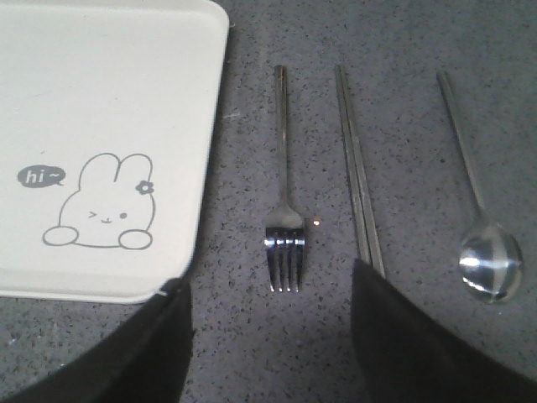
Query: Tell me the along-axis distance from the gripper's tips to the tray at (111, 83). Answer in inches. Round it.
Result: 9 in.
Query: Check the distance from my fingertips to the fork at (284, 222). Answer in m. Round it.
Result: 0.14 m.
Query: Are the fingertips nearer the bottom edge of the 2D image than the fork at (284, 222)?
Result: Yes.
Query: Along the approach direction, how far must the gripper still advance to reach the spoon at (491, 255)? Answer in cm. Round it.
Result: 13 cm.
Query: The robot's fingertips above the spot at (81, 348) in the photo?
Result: Yes.
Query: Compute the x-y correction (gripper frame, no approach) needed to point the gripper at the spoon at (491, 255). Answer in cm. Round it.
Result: Right: 13 cm and down: 5 cm.
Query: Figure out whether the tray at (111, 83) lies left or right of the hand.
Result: Left.
